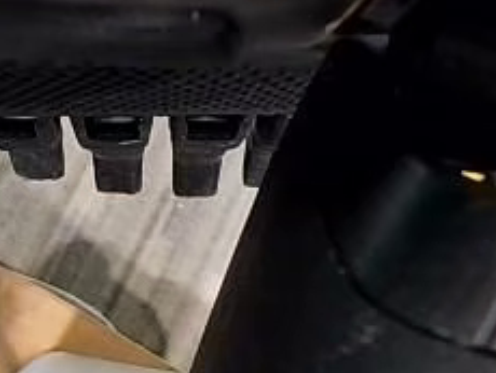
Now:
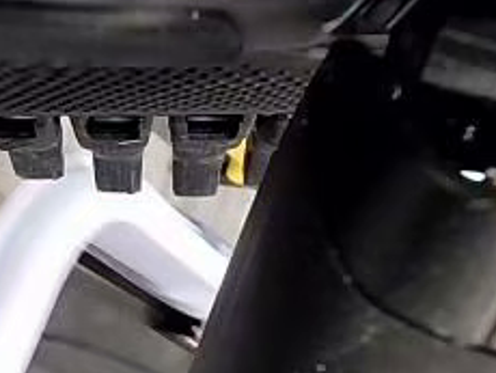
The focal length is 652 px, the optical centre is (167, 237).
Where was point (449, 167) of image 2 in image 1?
on the gripper
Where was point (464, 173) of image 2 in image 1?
on the gripper
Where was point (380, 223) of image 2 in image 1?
on the gripper
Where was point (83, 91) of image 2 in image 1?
on the gripper
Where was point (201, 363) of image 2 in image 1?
on the gripper
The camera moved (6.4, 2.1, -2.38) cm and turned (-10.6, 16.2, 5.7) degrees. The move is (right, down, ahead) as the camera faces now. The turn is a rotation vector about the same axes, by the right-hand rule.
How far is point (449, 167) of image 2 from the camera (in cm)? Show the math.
In image 1: it moves with the camera, so can't triangulate
Depth ≈ 5.6 cm
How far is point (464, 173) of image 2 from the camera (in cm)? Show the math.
In image 1: it moves with the camera, so can't triangulate
Depth ≈ 5.6 cm
